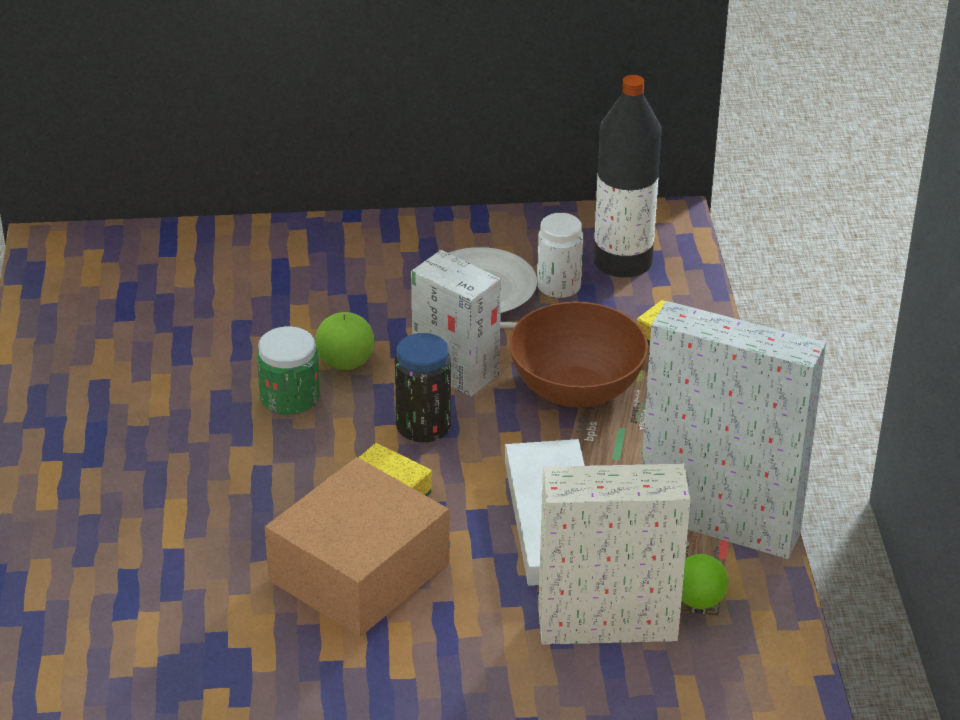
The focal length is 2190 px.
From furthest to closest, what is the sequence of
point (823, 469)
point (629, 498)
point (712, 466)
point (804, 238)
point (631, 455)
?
point (804, 238) → point (823, 469) → point (631, 455) → point (712, 466) → point (629, 498)

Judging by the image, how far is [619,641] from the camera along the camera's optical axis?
264.8 centimetres

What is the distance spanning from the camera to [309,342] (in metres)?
2.950

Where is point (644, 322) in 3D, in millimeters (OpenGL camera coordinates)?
(232, 53, -3093)

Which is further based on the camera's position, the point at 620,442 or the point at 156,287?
the point at 156,287

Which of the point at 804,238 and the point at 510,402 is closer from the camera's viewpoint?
the point at 510,402

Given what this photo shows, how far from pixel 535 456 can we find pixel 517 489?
0.069 metres

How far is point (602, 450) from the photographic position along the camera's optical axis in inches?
115.23

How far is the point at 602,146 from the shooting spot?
3121mm

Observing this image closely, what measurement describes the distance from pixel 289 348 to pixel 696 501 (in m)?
0.589

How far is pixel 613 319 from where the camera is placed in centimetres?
305.1

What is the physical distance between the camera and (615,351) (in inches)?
120.17

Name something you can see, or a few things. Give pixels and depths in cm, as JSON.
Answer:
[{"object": "jar", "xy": [288, 370], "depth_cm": 293.0}]

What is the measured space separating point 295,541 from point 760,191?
7.226 feet

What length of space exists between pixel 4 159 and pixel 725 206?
1.792 m

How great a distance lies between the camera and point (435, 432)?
9.594 feet

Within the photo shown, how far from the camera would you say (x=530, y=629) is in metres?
2.667

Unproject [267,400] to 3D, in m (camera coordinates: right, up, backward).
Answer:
(-0.288, -0.055, -2.972)
